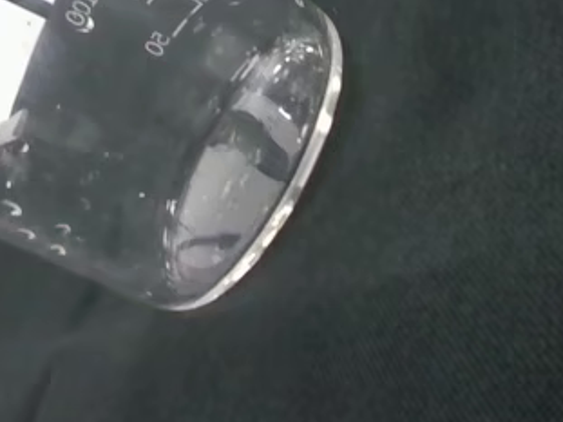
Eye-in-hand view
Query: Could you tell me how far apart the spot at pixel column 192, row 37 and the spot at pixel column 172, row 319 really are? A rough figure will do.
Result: 55 mm
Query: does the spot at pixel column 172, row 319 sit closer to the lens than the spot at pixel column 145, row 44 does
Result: No
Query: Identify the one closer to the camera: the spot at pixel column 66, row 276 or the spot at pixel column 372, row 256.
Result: The spot at pixel column 372, row 256
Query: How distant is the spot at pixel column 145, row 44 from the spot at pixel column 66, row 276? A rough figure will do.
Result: 117 mm
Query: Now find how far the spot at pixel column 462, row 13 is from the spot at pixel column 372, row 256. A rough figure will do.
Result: 39 mm
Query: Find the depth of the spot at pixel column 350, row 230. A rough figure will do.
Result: 161 mm
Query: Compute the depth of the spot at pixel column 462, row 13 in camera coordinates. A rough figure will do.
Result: 162 mm
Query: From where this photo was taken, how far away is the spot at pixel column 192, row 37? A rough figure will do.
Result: 179 mm
